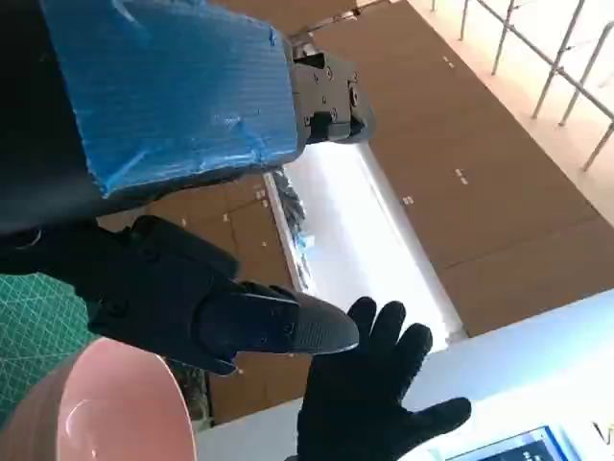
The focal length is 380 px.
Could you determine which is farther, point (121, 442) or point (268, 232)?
point (268, 232)

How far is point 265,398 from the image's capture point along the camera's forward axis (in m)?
1.811

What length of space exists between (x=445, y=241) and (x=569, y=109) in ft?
4.681

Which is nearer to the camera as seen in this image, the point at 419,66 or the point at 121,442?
the point at 121,442

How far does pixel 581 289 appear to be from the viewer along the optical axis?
176.6 cm

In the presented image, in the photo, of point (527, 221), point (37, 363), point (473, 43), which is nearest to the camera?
point (37, 363)

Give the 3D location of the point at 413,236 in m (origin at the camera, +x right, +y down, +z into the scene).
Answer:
(0.619, 0.022, 2.172)

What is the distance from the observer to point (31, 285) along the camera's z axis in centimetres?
37.5

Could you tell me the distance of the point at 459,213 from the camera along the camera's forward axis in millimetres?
2105

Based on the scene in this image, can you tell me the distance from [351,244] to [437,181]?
63.7 centimetres

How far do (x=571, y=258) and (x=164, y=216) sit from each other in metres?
2.310

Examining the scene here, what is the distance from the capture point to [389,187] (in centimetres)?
237.8

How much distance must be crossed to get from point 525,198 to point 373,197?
2.808ft

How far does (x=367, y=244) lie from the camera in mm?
2297

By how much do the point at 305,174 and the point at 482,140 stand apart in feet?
3.794

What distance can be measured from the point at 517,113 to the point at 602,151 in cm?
57.6

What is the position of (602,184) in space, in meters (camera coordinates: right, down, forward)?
(1.806, -0.293, 2.270)

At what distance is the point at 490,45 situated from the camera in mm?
2950

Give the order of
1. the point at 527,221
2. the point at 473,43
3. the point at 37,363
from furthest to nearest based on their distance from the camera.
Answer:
the point at 473,43, the point at 527,221, the point at 37,363

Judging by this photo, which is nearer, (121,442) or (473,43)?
(121,442)

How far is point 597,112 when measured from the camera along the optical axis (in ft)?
8.129

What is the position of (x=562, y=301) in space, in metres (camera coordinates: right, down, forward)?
(1.217, 0.323, 1.765)

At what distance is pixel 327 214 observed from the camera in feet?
8.123
